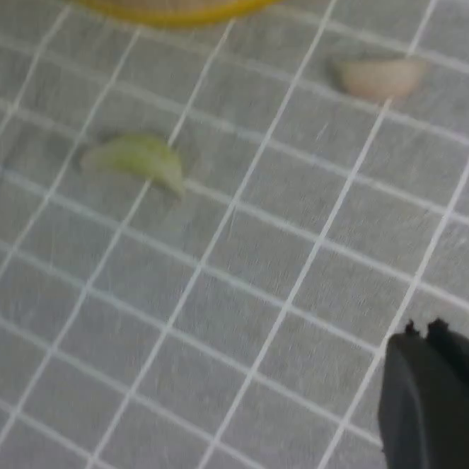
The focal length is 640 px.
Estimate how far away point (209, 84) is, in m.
0.360
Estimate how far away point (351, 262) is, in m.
0.322
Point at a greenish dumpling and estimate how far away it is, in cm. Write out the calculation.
Position in the image: (136, 162)
Edges: (100, 144), (183, 172)
Span in pixels = sqrt((183 - 100)^2 + (172 - 144)^2) = 88 px
True span: about 4.6 cm
Depth = focal length * true span / span in pixels = 640 * 4.6 / 88 = 33.5 cm
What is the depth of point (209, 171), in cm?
34.7
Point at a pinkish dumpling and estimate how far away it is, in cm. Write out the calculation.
Position in the image: (378, 74)
Edges: (339, 83), (422, 78)
Span in pixels = sqrt((422 - 339)^2 + (83 - 78)^2) = 83 px
True span: about 4.2 cm
Depth = focal length * true span / span in pixels = 640 * 4.2 / 83 = 32.4 cm
